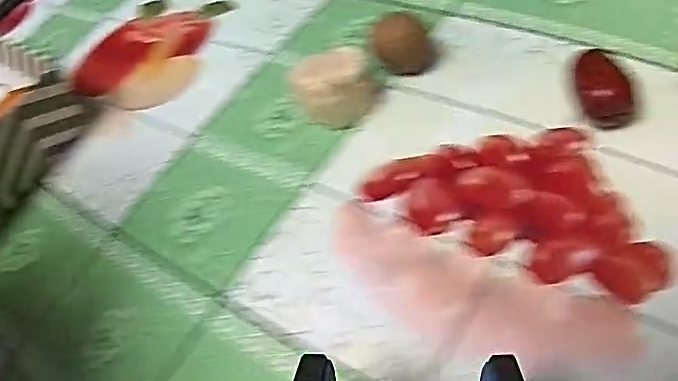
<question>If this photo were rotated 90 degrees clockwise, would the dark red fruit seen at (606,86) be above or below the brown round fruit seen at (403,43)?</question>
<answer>Below</answer>
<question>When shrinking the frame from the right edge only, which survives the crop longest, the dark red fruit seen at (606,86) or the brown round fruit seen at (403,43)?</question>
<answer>The brown round fruit</answer>
